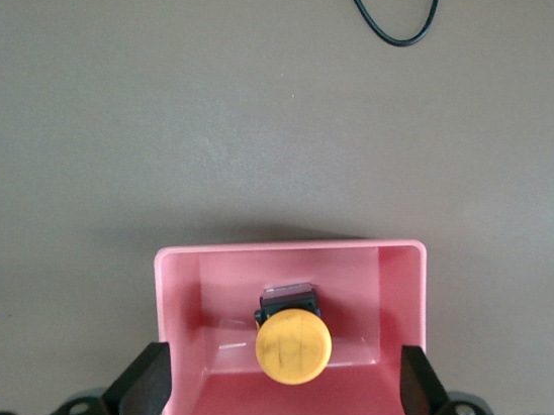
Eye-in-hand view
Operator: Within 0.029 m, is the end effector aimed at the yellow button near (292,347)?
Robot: yes
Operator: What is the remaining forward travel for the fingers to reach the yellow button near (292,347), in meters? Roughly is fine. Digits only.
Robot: 0.03
